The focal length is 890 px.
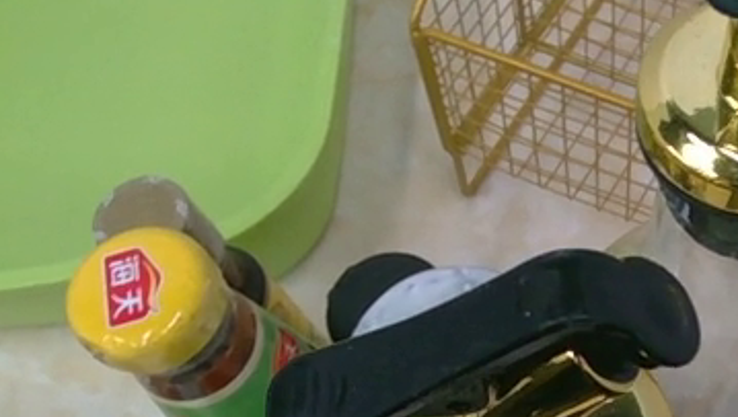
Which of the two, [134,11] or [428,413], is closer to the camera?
[428,413]

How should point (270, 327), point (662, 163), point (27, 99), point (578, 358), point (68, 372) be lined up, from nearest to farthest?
point (578, 358)
point (662, 163)
point (270, 327)
point (68, 372)
point (27, 99)

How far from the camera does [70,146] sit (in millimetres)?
505

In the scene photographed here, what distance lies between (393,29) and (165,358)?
0.33 meters

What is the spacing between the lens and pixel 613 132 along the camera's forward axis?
0.43 metres

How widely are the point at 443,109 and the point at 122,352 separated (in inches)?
7.71

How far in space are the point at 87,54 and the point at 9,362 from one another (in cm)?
18.0

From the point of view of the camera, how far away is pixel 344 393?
0.09 meters

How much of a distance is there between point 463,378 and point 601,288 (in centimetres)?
1.6

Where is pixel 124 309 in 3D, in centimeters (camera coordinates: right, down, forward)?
(-5.2, 2.3, 20.8)

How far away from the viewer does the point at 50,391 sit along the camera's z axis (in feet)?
1.41

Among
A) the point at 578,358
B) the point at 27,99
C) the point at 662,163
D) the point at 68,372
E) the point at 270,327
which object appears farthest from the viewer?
the point at 27,99

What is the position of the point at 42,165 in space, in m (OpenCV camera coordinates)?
(-0.161, -0.019, 0.502)

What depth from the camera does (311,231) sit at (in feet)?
1.35

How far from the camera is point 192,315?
0.21 m

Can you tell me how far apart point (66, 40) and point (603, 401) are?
1.644 ft

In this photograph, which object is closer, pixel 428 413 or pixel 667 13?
pixel 428 413

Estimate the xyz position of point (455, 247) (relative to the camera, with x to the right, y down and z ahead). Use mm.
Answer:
(41, 18, 417)

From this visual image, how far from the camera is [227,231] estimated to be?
35.6 cm

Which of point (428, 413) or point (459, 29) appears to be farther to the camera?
point (459, 29)

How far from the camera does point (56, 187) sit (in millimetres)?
492

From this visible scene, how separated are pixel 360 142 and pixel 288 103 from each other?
0.04 m

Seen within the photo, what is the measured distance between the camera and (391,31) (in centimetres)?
50.0
